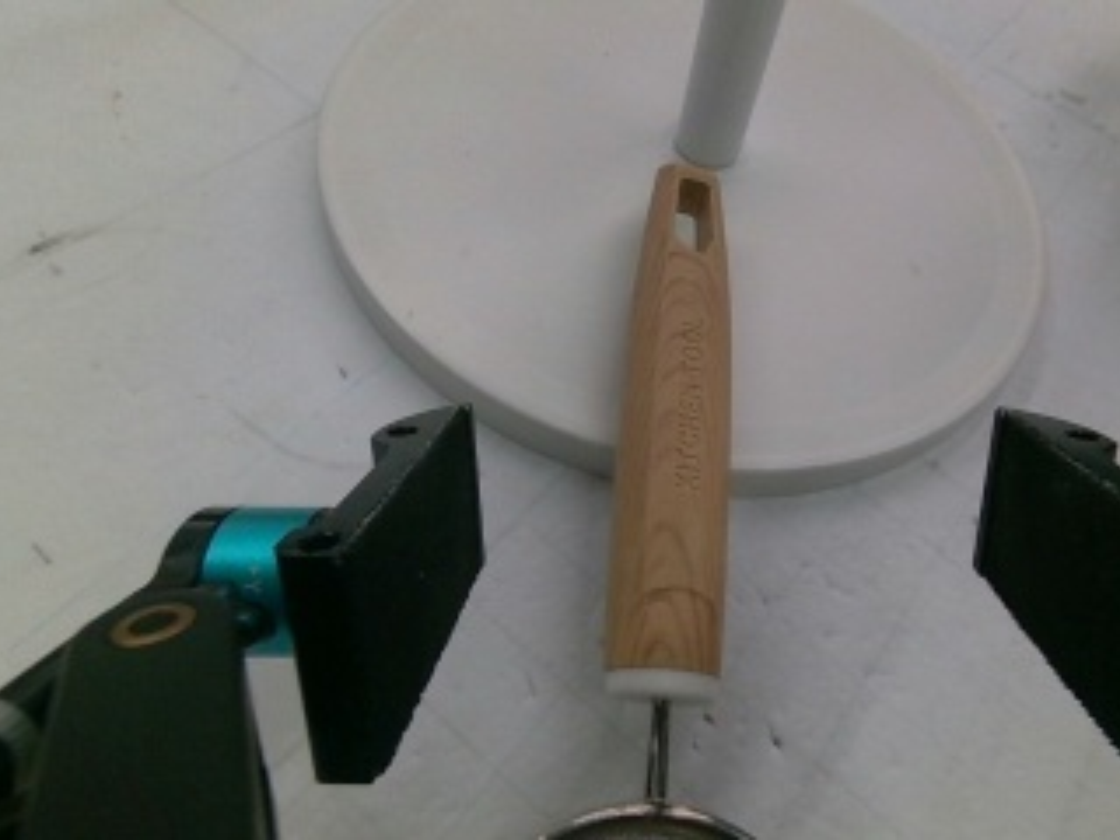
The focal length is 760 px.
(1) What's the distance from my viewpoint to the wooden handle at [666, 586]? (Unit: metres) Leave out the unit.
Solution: 0.132
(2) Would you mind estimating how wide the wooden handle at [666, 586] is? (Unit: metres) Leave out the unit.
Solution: 0.022
